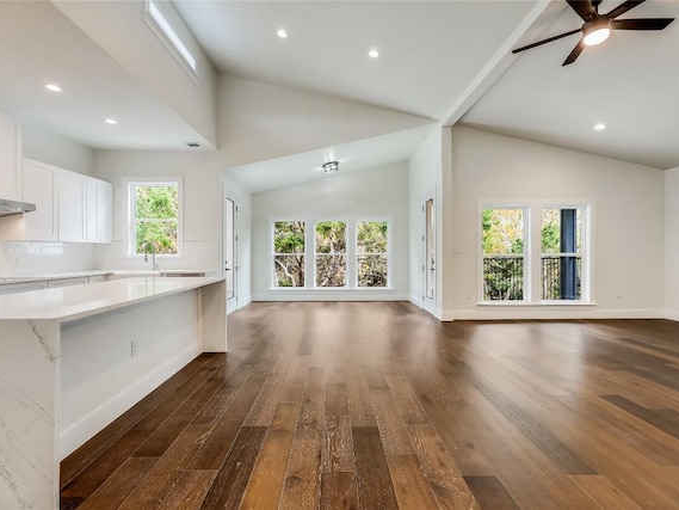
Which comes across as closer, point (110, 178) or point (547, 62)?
point (547, 62)

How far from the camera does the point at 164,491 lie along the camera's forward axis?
1632 mm

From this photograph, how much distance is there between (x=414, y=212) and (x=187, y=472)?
6955mm

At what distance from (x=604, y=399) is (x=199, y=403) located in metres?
3.02

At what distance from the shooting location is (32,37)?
9.20 ft

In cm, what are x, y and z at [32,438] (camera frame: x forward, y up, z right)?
(147, -76, -126)

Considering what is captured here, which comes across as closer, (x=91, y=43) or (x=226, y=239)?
(x=91, y=43)

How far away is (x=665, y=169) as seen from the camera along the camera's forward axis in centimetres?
606

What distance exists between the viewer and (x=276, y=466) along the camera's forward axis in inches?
72.2

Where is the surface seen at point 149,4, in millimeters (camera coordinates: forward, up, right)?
(3621, 2552, -1932)

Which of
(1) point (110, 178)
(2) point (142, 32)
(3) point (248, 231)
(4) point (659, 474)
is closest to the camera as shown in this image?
(4) point (659, 474)

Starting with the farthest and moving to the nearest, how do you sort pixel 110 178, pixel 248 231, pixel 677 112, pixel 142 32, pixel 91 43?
pixel 248 231 > pixel 110 178 > pixel 677 112 > pixel 142 32 > pixel 91 43

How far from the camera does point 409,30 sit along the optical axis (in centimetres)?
386

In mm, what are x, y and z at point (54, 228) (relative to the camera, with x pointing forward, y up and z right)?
(4667, 344, -3742)

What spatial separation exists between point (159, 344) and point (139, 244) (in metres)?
3.58

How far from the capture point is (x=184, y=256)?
5805 millimetres

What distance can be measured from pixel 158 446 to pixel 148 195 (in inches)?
196

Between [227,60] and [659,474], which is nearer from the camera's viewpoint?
[659,474]

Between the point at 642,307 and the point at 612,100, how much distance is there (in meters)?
3.73

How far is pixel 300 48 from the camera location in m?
4.59

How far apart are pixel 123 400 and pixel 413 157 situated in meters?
7.13

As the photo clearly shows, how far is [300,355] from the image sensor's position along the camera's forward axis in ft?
12.7

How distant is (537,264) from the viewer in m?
6.08
